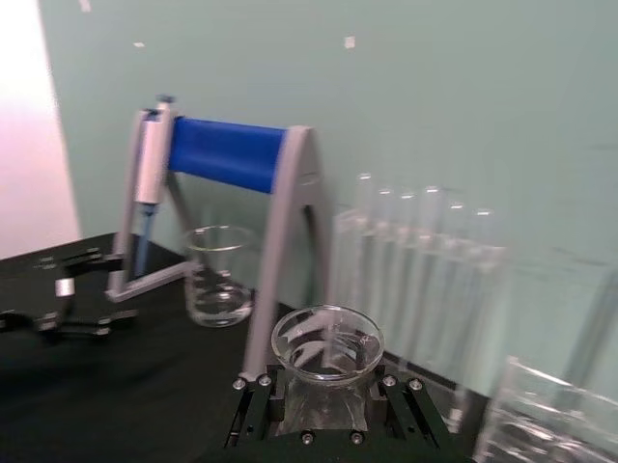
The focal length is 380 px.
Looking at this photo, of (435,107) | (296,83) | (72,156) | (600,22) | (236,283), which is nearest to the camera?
(600,22)

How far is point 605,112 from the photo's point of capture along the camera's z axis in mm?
291

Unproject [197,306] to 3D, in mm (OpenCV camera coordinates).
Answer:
(-145, 99, 506)

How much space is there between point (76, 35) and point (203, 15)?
398 mm

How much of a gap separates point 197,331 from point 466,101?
412 millimetres

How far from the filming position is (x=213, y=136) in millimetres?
440

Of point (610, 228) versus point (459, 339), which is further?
point (459, 339)

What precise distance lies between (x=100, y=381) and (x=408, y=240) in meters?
0.35

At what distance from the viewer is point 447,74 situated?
13.96 inches

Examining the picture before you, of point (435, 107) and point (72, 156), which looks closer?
point (435, 107)

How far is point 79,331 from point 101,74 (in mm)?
608

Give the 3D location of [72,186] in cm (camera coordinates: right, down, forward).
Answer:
(-59.9, -11.6, 96.7)

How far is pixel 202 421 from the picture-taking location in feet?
1.19

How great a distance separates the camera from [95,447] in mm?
332

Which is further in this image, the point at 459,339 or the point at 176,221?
the point at 176,221

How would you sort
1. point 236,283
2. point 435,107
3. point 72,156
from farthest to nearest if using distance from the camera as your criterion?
point 72,156 > point 236,283 > point 435,107

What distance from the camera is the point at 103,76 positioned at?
732 millimetres

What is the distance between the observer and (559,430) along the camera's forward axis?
1.152 ft

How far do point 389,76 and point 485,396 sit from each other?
358 mm

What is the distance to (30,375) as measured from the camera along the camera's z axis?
0.41 metres

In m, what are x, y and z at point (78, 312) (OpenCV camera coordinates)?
(-0.318, 0.112, 0.526)

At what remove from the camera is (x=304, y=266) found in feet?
1.75

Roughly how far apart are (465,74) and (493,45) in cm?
3.1
